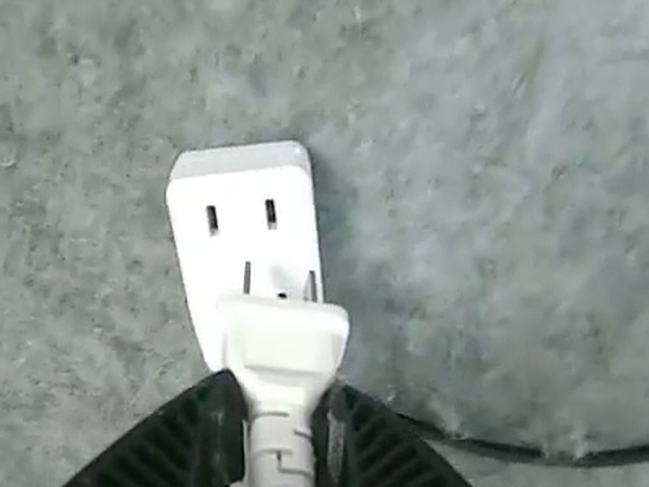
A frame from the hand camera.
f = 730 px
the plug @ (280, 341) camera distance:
13.2 cm
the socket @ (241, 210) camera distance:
15.2 cm
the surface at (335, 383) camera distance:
13.4 cm
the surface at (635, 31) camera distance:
16.4 cm
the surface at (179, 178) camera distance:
15.2 cm
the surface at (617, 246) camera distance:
18.1 cm
